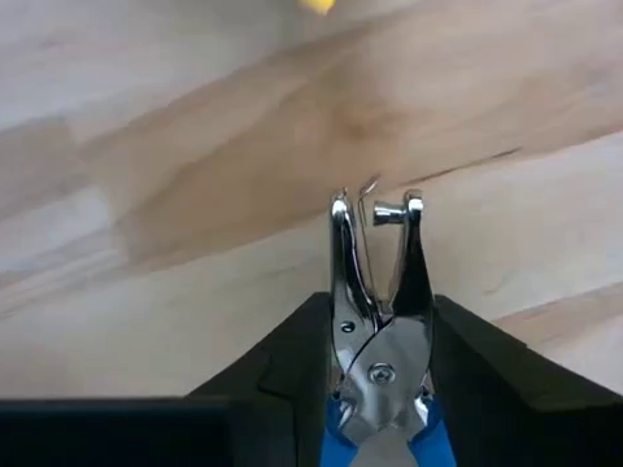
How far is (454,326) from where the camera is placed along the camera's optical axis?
8.3 cm

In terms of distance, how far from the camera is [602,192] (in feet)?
0.349

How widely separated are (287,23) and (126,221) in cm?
6.1

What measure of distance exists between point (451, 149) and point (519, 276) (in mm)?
43

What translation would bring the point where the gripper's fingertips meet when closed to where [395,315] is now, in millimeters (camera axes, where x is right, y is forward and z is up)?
(2, -9, 0)

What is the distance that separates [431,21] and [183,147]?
6.3 centimetres

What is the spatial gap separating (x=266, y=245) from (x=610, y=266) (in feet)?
0.319

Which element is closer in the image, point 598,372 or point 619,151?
point 619,151

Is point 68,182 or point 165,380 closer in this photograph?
point 68,182

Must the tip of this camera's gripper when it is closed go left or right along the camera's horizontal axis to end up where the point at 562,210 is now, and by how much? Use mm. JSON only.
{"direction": "right", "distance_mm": 50}

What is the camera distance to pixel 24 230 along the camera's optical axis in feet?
0.351

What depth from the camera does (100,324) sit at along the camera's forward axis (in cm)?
11.7

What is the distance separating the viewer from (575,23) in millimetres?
93

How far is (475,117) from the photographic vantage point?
0.099 meters

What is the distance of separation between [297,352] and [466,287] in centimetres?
6.3

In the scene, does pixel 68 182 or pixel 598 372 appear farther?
pixel 598 372

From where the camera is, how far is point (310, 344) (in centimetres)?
7.6

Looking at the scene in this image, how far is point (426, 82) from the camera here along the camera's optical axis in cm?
9.7

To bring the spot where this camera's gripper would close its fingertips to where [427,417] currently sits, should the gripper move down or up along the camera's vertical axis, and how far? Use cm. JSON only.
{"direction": "down", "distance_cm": 2.5}

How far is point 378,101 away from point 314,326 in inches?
2.10

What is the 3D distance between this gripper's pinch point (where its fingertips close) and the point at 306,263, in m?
0.022

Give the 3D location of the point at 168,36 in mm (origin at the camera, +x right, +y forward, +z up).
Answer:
(-31, 93, 42)

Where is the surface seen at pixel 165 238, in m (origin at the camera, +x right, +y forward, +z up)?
(-0.037, 0.109, -0.001)

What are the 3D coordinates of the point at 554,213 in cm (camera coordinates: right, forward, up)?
(6.5, 10.8, 0.5)

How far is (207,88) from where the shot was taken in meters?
0.097
